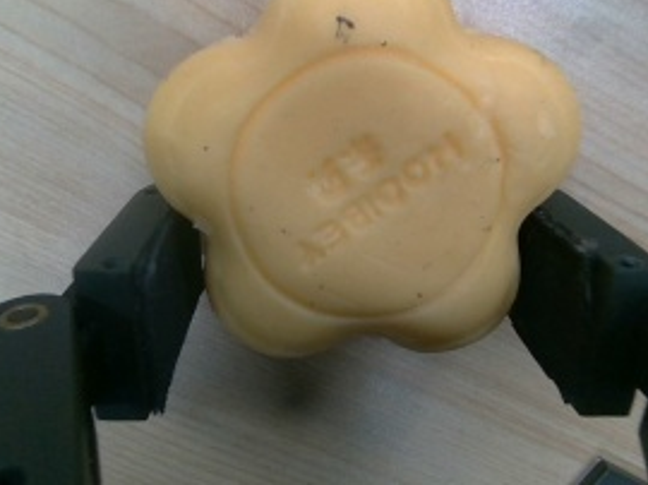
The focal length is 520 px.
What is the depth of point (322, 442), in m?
0.125
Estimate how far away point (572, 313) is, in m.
0.074
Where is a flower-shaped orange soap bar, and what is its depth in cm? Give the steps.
Position in the image: (361, 135)
Endpoints: (231, 330), (464, 31)
Size in the image = √((464 − 231)² + (330 − 31)²) = 379 px
Actual size ≈ 5.4 cm
Distance from the camera = focal length × actual size / size in the image = 520 × 5.4 / 379 = 7.4 cm
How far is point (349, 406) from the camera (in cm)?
12.3
